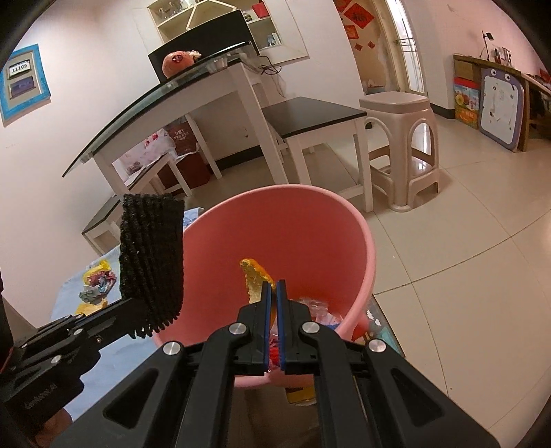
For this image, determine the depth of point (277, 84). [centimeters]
132.6
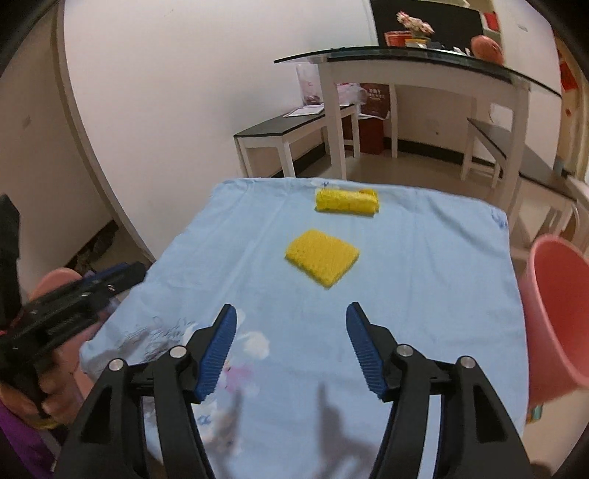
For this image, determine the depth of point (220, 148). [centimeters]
97.7
